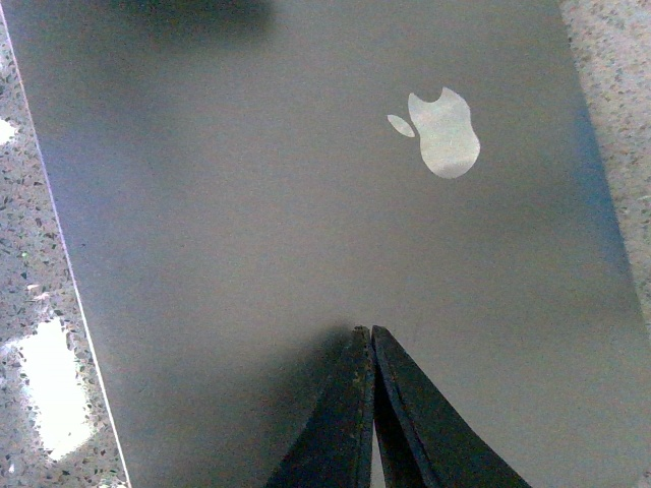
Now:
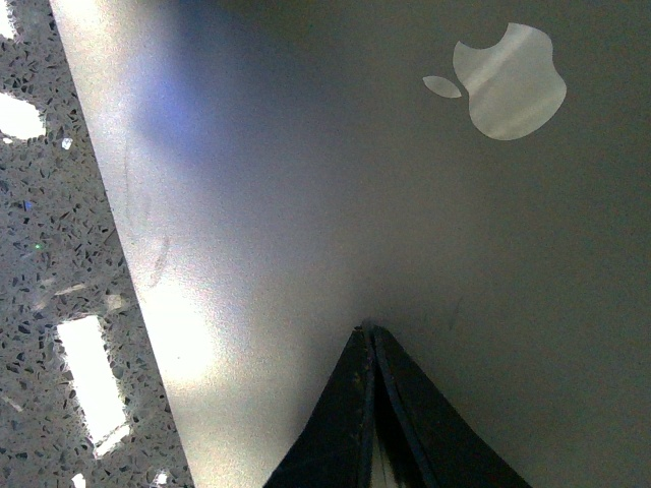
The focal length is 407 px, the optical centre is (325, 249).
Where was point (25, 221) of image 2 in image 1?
[53, 246]
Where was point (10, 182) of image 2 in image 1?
[44, 219]
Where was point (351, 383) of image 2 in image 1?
on the gripper
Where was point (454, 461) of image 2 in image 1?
on the gripper
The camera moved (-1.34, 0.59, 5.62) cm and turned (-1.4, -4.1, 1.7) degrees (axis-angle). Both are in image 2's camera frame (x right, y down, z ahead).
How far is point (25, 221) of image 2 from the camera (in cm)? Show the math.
In image 1: (53, 246)
Lens distortion: small
Without the rotation = (53, 246) rotated by (1.4, 4.1, -1.7) degrees = (93, 244)
Shift in x = 93 - 25 = 68 px
Pixels from centre = 93 - 325 = -232 px
Depth = (focal length * move right - pixels from centre * move ahead) / shift = (407 * (-1.34) - (-232) * 5.62) / 68 = (-545.38 - (-1303.84)) / 68 = 758.46 / 68 = 11.2 cm
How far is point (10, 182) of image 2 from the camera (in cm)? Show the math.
In image 1: (44, 219)
Lens distortion: small
Without the rotation = (44, 219) rotated by (1.4, 4.1, -1.7) degrees = (84, 218)
Shift in x = 84 - 10 = 74 px
Pixels from centre = 84 - 325 = -241 px
Depth = (focal length * move right - pixels from centre * move ahead) / shift = (407 * (-1.34) - (-241) * 5.62) / 74 = (-545.38 - (-1354.42)) / 74 = 809.04 / 74 = 10.9 cm
